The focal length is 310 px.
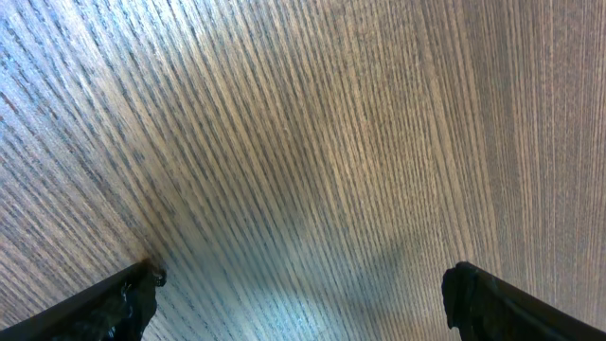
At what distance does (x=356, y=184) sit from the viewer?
113 mm

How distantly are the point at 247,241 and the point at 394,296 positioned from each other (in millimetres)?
76

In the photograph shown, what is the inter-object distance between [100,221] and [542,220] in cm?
19.3

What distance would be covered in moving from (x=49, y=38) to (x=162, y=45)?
2.5 centimetres

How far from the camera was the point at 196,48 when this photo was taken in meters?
0.083

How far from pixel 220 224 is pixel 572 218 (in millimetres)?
181

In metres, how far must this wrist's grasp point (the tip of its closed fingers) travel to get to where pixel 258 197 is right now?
0.030

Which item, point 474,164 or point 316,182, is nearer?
point 316,182

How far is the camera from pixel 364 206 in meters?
0.117

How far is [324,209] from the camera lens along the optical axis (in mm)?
113

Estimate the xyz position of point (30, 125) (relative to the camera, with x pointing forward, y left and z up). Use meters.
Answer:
(0.078, 0.070, 0.012)

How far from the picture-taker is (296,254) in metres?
0.115

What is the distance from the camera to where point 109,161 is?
86mm

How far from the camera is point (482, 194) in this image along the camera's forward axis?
135 millimetres

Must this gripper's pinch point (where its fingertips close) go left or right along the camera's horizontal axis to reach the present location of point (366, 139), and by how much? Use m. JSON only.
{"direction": "right", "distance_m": 0.023}

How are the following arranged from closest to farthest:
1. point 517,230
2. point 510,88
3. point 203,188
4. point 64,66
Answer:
point 64,66 → point 203,188 → point 510,88 → point 517,230

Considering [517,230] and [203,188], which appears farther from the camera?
[517,230]

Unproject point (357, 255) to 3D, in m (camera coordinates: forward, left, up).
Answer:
(0.124, -0.022, -0.034)

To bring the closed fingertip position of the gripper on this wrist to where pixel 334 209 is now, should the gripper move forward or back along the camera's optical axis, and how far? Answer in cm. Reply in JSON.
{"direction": "forward", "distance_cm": 1.9}

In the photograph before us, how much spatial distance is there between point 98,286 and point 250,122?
0.191 feet

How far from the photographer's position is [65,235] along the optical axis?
89 mm

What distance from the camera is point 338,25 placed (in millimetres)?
93

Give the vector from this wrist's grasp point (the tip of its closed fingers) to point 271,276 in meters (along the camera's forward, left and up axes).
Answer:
(0.019, 0.011, -0.005)

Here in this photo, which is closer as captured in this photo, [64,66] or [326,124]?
[64,66]

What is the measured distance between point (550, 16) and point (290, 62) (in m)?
0.105

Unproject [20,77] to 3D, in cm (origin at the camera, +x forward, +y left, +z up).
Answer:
(7.4, 6.9, 2.3)

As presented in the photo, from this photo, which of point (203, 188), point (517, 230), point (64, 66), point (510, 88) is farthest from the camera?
point (517, 230)
